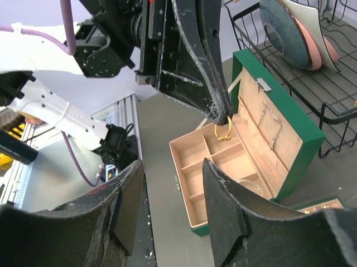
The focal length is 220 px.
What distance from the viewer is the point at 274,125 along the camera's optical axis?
1.223 ft

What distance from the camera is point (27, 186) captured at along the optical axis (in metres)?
0.783

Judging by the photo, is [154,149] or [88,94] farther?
[88,94]

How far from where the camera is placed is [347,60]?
1.810 ft

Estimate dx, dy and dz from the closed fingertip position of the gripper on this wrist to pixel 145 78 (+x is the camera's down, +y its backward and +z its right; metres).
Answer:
(-0.077, -0.068, -0.029)

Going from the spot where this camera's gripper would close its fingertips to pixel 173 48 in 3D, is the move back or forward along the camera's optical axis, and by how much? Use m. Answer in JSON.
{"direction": "forward", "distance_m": 0.053}

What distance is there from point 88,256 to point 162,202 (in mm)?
503

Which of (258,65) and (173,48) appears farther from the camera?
(258,65)

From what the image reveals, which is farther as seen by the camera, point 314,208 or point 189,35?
point 314,208

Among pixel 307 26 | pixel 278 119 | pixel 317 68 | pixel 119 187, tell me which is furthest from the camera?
pixel 317 68

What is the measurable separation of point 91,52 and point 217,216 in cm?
27.5

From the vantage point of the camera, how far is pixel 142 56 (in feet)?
0.703

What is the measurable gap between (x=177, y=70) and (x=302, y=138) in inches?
7.07

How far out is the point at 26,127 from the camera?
104.5 cm

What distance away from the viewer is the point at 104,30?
26.7 cm

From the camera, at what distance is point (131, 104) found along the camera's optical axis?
813 mm

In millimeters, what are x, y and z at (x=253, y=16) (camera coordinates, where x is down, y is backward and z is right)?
(-345, -626, 219)

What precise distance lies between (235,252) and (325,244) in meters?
0.043

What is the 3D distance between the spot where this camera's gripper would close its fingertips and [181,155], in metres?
0.448

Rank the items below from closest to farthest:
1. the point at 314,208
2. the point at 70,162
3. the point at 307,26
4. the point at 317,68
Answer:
the point at 314,208 < the point at 307,26 < the point at 317,68 < the point at 70,162

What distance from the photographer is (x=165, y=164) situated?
1.997ft

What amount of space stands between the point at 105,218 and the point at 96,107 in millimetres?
858

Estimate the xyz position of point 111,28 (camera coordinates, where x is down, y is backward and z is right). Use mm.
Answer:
(-133, -269, -83)

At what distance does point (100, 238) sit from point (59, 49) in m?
0.314

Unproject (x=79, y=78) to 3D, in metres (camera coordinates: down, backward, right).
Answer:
(-0.198, -0.758, -0.345)

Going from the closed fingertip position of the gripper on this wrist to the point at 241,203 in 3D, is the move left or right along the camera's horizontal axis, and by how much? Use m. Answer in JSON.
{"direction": "right", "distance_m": 0.026}

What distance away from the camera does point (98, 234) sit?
6.2 cm
